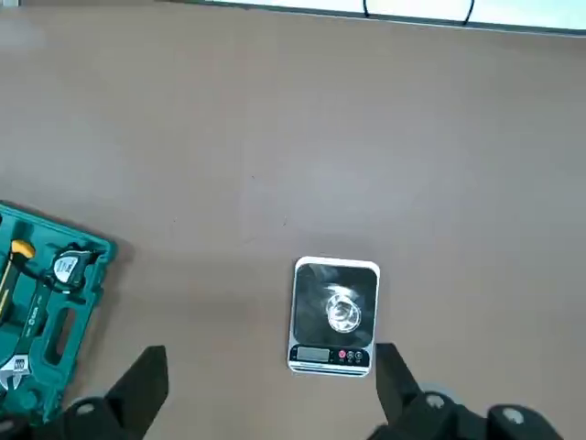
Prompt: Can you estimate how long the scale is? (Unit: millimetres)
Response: about 202 millimeters

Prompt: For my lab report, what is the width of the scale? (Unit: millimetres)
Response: about 144 millimeters

